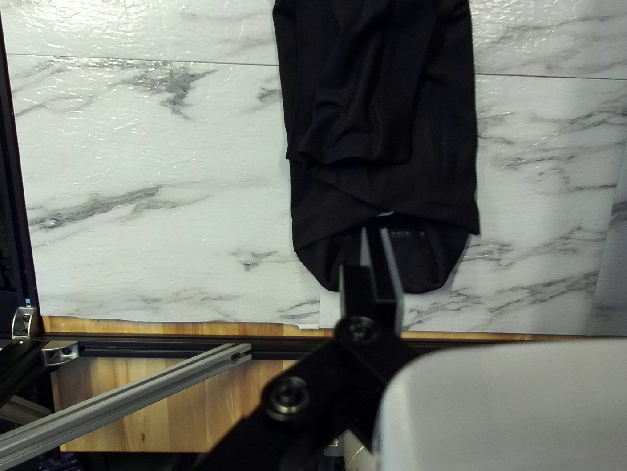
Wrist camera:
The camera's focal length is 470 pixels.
Of the shirt seen at (385, 186) and pixel (463, 315), the one with the larger depth is pixel (463, 315).
The vector from the shirt seen at (385, 186) to pixel (340, 377) has a length of thirty-six centimetres.
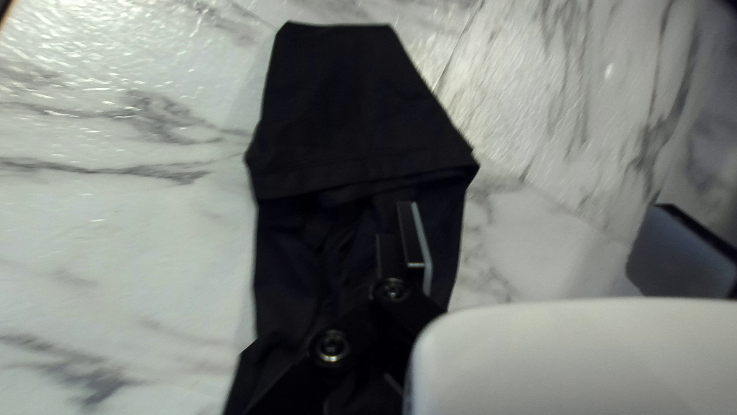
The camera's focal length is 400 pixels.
Of pixel (428, 72) and pixel (190, 71), the one with the larger depth is pixel (428, 72).
The vector from pixel (354, 53) to the t-shirt seen at (337, 100) has a length of four centimetres.
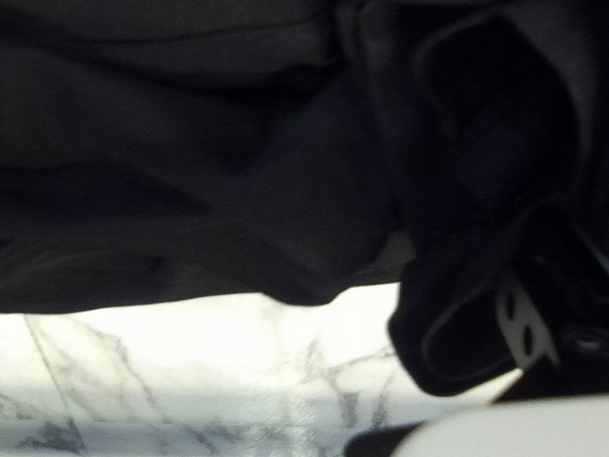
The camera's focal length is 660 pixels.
Of pixel (514, 454) and the t-shirt seen at (172, 158), the one with the larger depth is the t-shirt seen at (172, 158).
The vector from the t-shirt seen at (172, 158) to pixel (304, 329) has a length of eighteen centimetres.
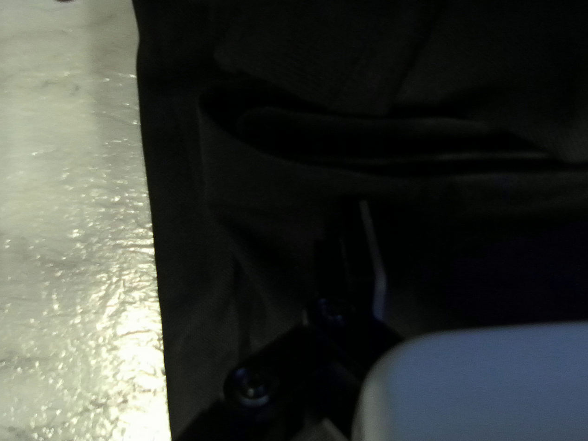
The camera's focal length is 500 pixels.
Of the dark shirt seen at (442, 183) and pixel (8, 161), the one with the larger depth is pixel (8, 161).
The vector from the dark shirt seen at (442, 183) to pixel (558, 17) has a length of six centimetres.
